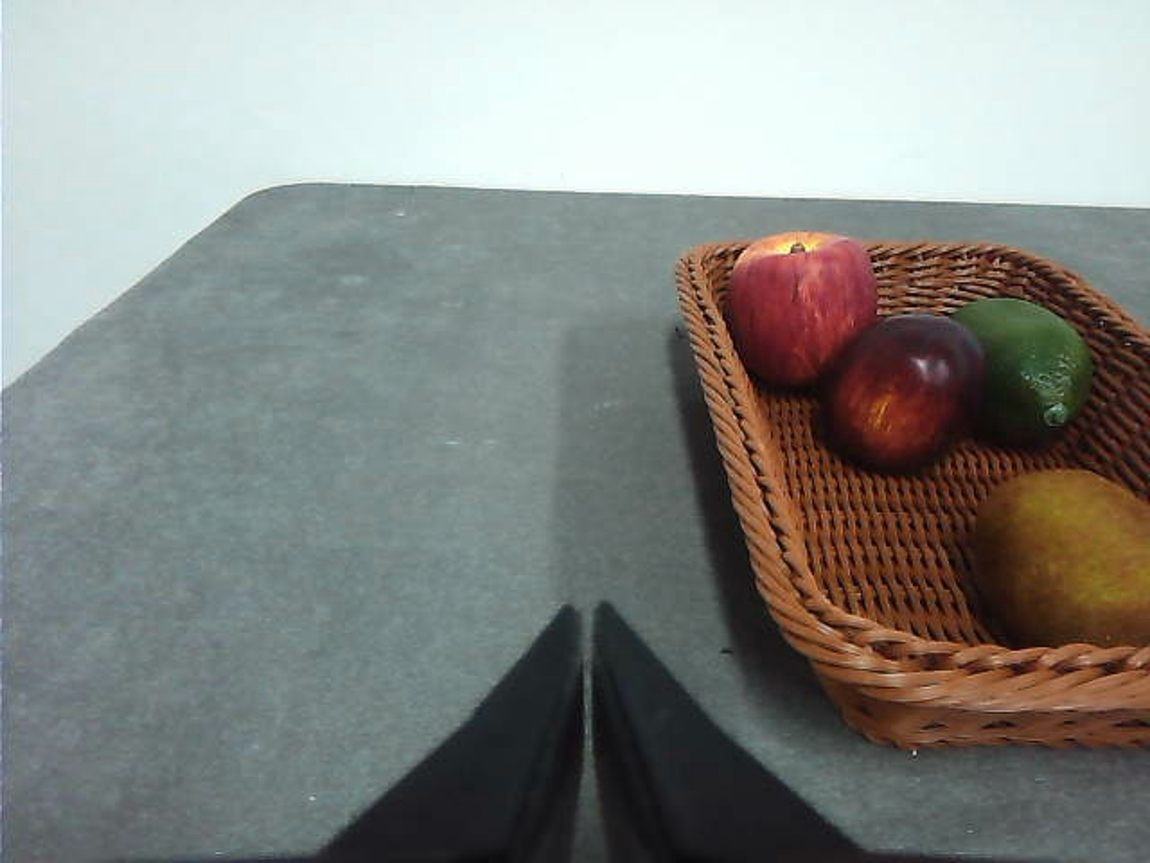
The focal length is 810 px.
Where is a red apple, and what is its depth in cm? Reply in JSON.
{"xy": [804, 292], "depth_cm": 35.7}
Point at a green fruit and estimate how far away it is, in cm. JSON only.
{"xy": [1039, 367], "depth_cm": 33.2}
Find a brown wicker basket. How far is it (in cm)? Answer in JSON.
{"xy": [859, 556], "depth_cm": 29.6}
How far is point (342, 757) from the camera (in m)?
0.232
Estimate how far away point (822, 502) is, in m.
0.322
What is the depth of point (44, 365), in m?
0.415
